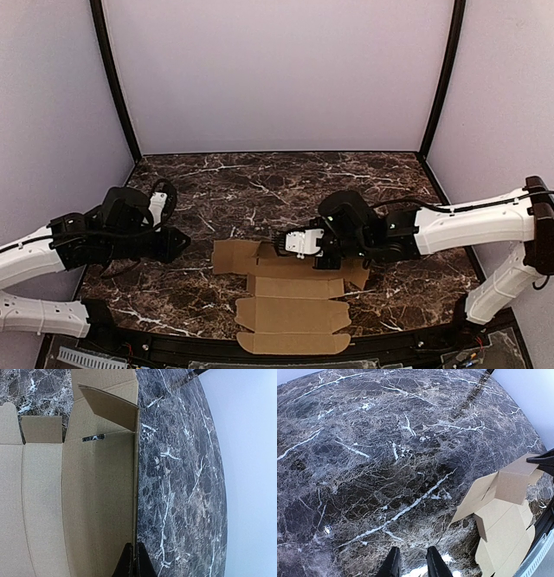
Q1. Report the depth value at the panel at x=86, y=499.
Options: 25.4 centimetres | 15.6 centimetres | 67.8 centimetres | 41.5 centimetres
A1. 15.6 centimetres

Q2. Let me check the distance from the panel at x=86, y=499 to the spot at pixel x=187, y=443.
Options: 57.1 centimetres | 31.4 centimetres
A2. 31.4 centimetres

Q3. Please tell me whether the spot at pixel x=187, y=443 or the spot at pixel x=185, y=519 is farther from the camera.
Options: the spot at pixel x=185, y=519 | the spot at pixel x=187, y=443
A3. the spot at pixel x=187, y=443

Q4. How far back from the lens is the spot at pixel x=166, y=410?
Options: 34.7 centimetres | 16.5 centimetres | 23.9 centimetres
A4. 34.7 centimetres

